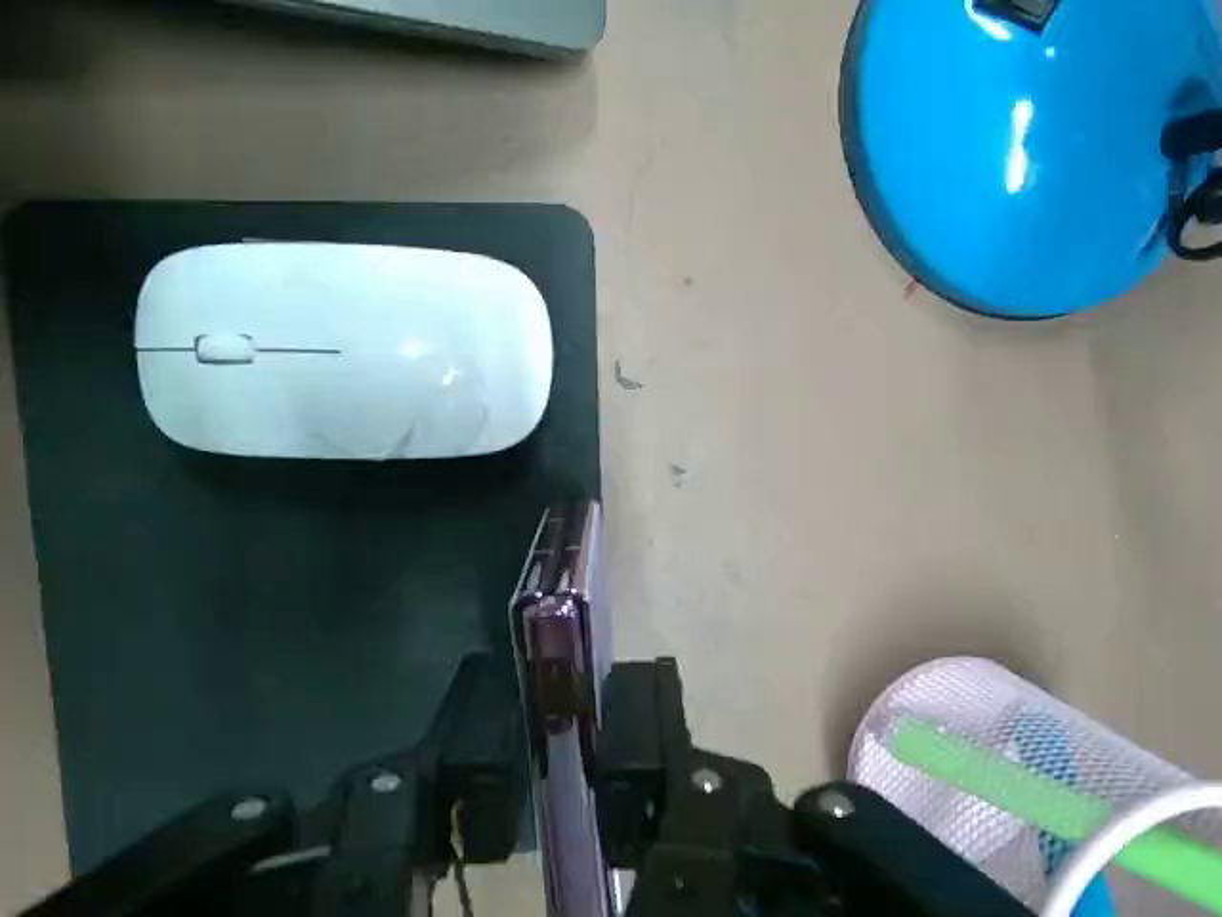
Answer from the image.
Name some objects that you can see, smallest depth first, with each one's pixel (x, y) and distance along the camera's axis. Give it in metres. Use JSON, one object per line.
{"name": "green plastic stick", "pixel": [1175, 860], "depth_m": 0.188}
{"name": "white mesh pen holder", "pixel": [1053, 805], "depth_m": 0.192}
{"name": "white computer mouse", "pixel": [289, 350], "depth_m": 0.193}
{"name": "black mouse pad", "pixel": [210, 625], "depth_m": 0.219}

